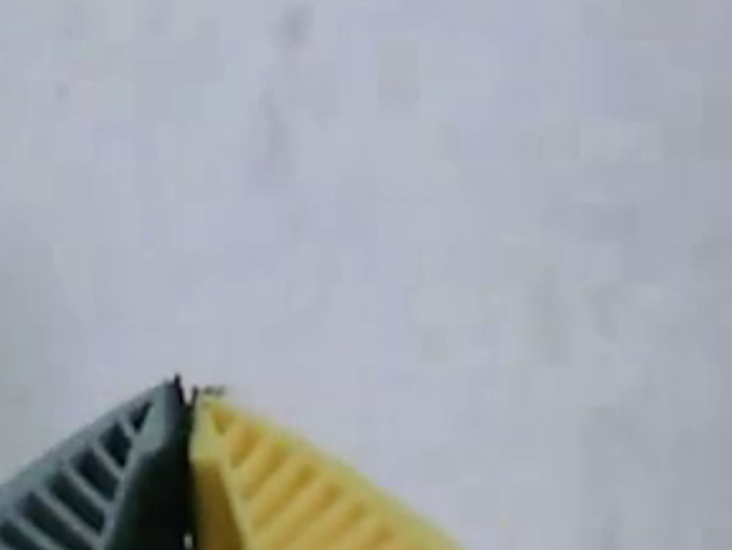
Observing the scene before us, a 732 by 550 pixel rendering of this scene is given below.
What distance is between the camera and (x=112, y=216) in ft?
0.77

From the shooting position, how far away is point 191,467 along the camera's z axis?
4.84 inches

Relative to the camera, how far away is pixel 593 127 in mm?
244

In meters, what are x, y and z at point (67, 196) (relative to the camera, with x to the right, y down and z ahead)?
(-0.063, -0.016, 0.235)

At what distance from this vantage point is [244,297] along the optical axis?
0.23 m

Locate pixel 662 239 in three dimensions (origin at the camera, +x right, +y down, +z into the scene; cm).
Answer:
(6.0, -0.7, 23.9)

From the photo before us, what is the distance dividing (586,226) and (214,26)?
0.09 m

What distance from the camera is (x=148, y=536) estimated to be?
0.11 metres

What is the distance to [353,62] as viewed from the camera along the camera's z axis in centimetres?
24.6

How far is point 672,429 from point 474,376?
38 millimetres

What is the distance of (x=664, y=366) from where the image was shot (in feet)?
0.76

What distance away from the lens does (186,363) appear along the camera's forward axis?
0.744 feet

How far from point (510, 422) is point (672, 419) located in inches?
1.21

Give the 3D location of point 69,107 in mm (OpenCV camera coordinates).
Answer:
(-64, -36, 240)

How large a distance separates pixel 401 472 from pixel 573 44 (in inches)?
3.87

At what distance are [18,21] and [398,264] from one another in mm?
100

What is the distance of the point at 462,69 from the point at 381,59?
1.7 centimetres

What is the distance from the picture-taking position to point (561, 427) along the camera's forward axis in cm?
22.7
